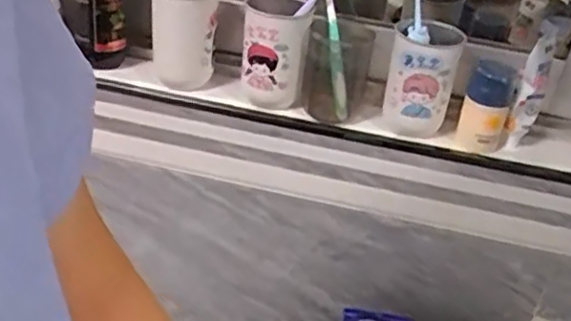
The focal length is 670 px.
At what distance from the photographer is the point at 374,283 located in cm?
87.8

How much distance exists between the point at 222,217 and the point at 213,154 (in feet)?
0.288

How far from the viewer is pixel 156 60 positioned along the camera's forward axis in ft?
2.672

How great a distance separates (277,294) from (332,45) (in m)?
0.354

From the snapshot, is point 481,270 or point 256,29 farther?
point 481,270

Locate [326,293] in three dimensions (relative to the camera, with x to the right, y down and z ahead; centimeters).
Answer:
(5.4, 17.9, 90.4)

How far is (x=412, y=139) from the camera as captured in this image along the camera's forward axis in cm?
77.9

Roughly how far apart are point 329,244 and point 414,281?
118 millimetres

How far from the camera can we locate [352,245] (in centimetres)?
85.3

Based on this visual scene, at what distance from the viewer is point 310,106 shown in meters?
0.794

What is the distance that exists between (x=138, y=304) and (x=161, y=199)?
0.508 m

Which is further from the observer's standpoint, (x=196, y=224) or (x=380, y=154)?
(x=196, y=224)

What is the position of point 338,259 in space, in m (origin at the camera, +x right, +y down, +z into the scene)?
(0.068, 0.127, 0.868)

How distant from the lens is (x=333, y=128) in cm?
79.4

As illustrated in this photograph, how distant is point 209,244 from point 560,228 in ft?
1.466

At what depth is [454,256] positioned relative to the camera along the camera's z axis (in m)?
0.825

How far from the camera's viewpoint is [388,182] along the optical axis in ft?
2.623

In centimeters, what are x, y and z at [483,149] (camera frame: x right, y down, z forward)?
(22.6, -1.3, 76.4)

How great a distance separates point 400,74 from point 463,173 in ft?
0.448

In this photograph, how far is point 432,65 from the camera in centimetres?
72.2
